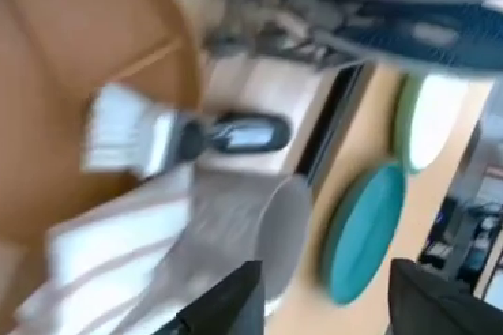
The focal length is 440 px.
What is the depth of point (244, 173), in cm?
34.9
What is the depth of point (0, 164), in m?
0.25
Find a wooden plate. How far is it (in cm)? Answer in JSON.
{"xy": [17, 36], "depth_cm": 23.5}
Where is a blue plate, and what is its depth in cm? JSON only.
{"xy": [364, 221], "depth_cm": 77.9}
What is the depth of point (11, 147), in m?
0.25
